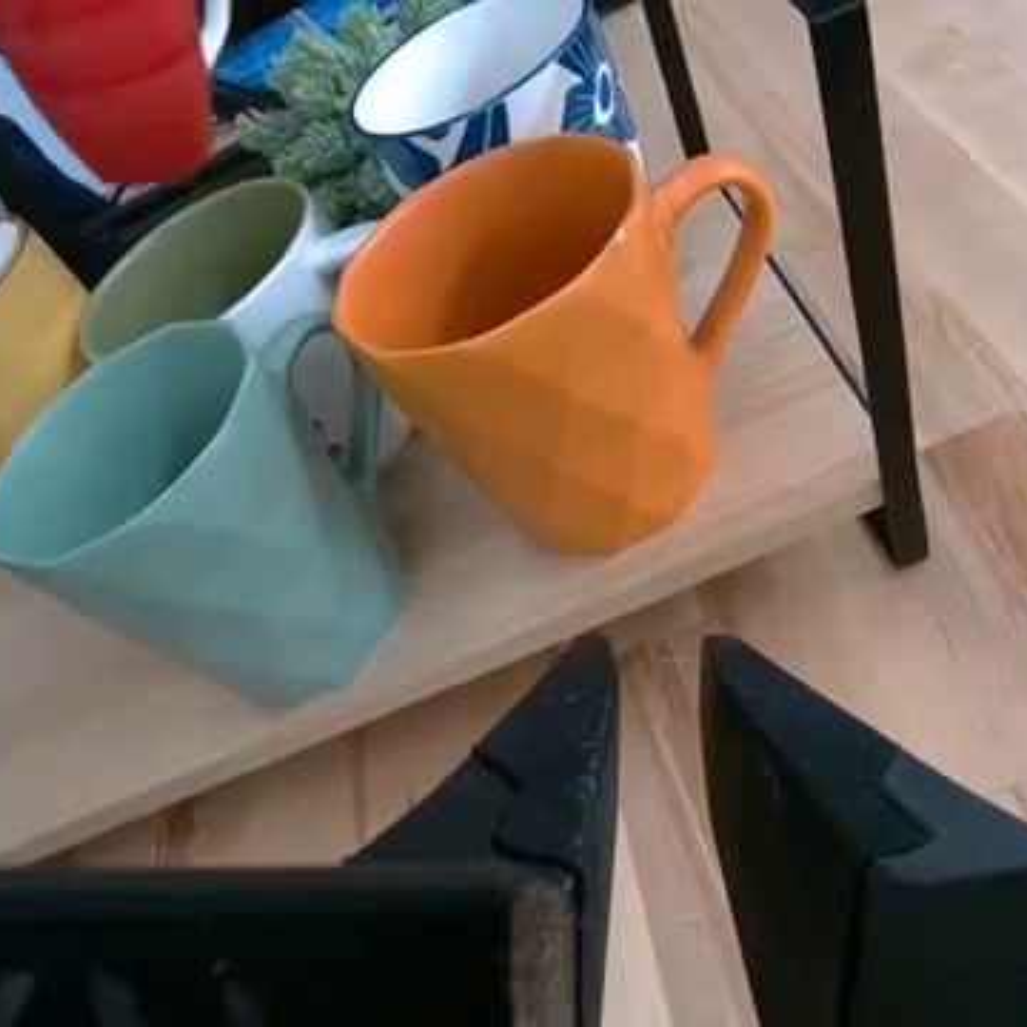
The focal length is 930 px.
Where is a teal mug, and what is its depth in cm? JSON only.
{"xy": [175, 512], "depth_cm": 22.4}
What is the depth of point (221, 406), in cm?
28.6
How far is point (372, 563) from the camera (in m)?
0.292
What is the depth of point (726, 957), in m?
0.246
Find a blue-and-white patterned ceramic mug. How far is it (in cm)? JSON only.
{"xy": [486, 52], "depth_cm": 31.0}
